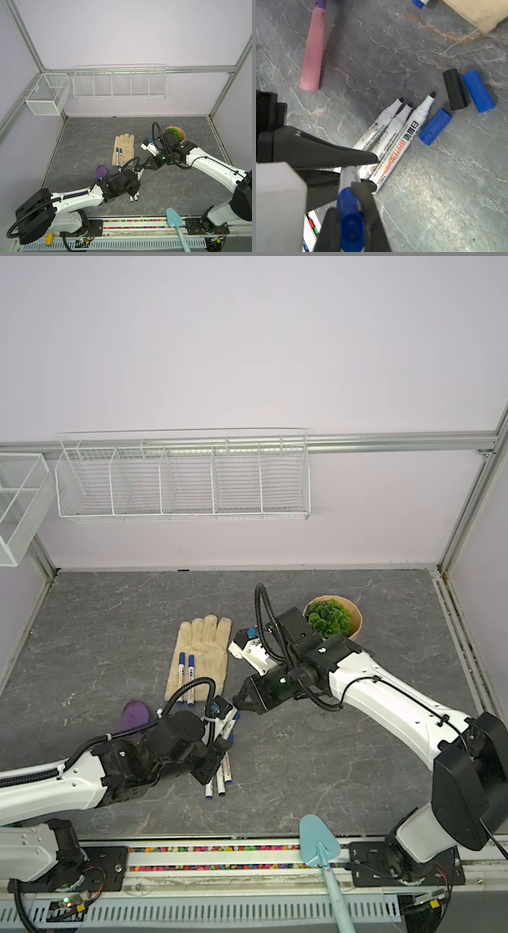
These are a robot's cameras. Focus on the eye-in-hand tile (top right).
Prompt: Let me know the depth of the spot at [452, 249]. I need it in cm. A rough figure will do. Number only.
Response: 25

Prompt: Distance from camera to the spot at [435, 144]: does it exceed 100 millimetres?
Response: yes

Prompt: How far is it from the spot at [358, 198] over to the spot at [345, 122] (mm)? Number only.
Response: 206

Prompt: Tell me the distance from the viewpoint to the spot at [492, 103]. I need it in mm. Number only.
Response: 214

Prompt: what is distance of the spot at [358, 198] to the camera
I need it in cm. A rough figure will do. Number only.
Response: 10

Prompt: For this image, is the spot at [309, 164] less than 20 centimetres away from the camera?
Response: yes

